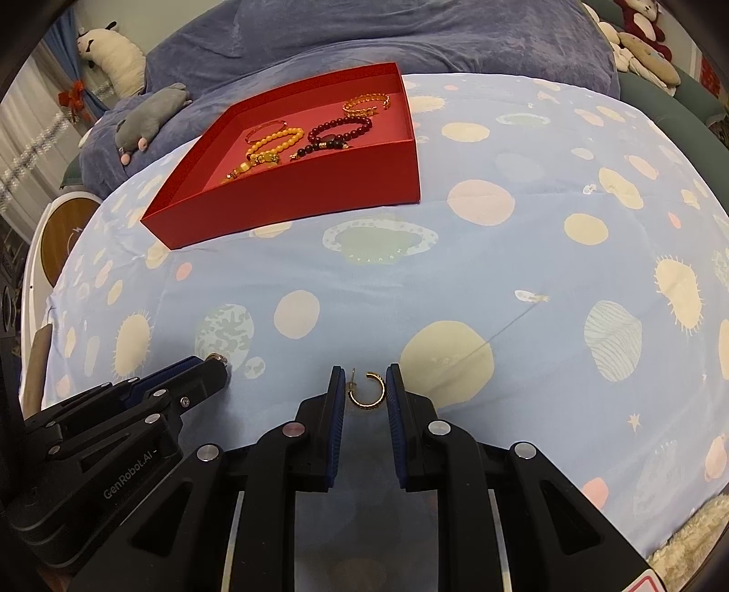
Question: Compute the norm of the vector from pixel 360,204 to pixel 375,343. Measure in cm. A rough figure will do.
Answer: Approximately 10 centimetres

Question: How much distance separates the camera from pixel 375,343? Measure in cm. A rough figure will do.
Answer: Approximately 14 centimetres

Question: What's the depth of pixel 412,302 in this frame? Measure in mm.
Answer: Approximately 149 millimetres

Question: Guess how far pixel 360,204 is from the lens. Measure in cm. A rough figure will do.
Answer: Approximately 18 centimetres

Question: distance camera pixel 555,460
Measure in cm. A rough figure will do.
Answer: Approximately 9 centimetres

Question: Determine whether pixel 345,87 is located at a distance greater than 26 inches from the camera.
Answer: No

